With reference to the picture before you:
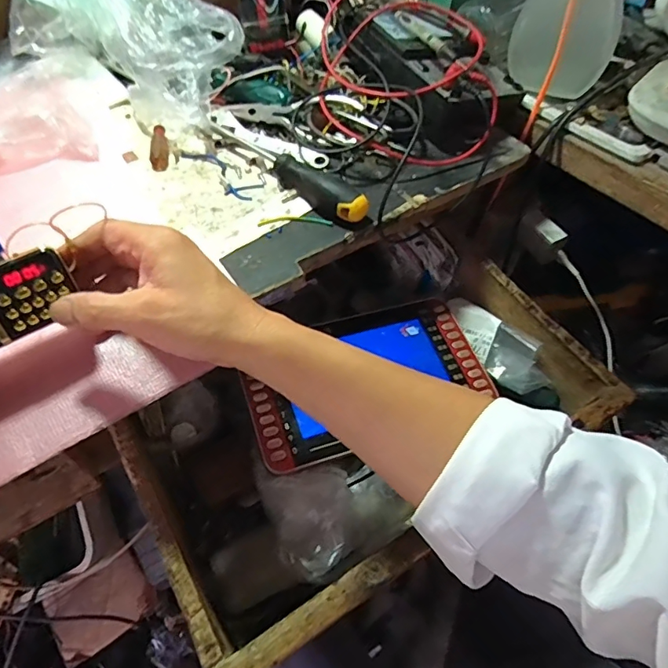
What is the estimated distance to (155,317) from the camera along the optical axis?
0.913 ft

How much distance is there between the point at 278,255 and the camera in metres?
0.399

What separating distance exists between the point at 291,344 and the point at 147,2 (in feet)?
1.336

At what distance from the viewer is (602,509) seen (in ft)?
0.902

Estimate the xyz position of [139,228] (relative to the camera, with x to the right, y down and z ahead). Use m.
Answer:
(-0.125, -0.067, 0.305)

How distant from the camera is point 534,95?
513 millimetres

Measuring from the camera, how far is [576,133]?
1.595 feet

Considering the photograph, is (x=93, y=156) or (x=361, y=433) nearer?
(x=361, y=433)

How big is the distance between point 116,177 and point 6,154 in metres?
0.119

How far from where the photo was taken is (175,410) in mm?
453

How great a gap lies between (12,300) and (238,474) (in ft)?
0.805

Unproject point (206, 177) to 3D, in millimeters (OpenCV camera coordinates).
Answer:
(-121, -148, 451)

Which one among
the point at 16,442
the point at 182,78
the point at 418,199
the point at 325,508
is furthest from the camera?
the point at 182,78

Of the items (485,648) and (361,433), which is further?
(485,648)

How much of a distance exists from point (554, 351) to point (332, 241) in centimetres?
24.0

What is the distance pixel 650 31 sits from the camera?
531 mm

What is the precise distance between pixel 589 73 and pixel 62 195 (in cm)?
52.0

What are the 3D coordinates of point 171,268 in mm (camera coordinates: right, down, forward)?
(-99, -40, 292)

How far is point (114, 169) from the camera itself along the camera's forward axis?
1.441 feet

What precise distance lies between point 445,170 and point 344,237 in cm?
13.2

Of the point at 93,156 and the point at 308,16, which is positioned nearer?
the point at 93,156

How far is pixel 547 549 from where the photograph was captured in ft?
0.929

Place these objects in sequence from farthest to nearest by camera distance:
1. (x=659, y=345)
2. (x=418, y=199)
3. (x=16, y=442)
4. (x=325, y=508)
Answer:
(x=659, y=345) > (x=418, y=199) > (x=325, y=508) > (x=16, y=442)
